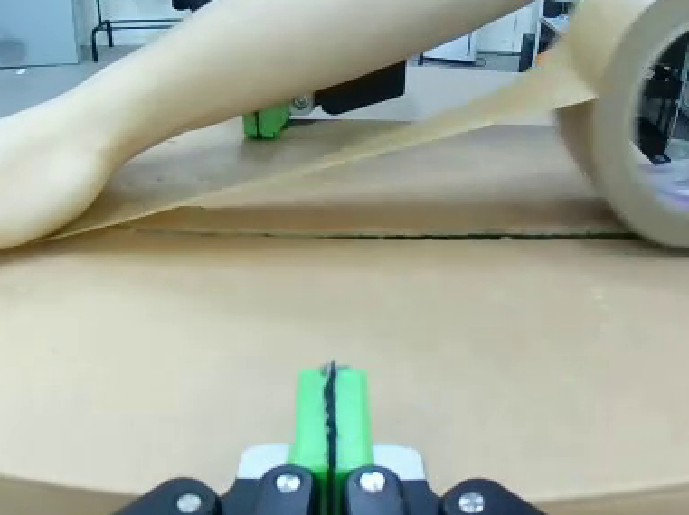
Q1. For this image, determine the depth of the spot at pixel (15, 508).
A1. 0.156 m.

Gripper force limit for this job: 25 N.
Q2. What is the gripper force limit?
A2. 25 N

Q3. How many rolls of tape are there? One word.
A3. One

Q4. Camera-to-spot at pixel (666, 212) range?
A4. 0.238 m.

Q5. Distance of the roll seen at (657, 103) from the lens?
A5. 2.643 m.

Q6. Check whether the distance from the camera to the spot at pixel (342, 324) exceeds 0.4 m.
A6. No.

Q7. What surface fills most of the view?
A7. It is a flat, tan, cardboard-like surface with a dark seam across it.

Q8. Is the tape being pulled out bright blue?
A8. No, the tape is tan.

